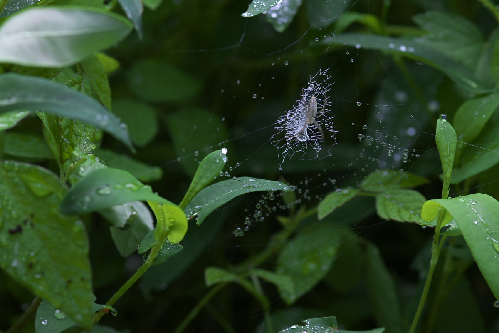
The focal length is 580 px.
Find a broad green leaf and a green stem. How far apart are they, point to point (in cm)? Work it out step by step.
Broad green leaf: pixel (416, 54), depth ≈ 18.5 cm
Green stem: pixel (129, 282), depth ≈ 14.0 cm
Difference across the image ≈ 10.4 cm
Depth difference = 18.5 - 14.0 = 4.5 cm
Distance = sqrt(difference across the image^2 + depth difference^2) = sqrt(10.4^2 + 4.5^2) = 11.3 cm
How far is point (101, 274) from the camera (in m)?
0.211
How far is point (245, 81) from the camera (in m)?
0.256
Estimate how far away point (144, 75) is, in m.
0.233
